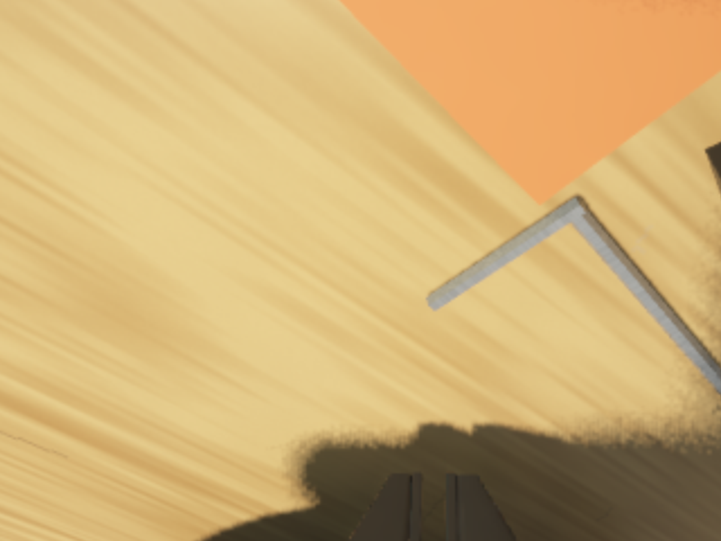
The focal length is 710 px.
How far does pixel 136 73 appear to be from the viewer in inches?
4.17

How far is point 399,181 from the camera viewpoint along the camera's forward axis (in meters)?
0.111

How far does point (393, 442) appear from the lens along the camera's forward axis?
0.148m

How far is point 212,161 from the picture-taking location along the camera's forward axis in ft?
0.370

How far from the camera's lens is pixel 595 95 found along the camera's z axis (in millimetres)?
97

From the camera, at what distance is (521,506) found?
158 mm

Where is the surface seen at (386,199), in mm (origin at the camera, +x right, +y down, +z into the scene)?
(5, -11, 113)

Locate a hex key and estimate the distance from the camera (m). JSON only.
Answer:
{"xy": [638, 291], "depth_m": 0.115}

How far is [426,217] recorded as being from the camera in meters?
0.114

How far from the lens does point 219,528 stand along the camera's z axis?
0.174 m

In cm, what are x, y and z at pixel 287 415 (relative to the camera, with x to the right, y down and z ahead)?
(-1.5, 3.0, 14.6)

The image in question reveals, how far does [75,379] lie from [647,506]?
0.126 meters
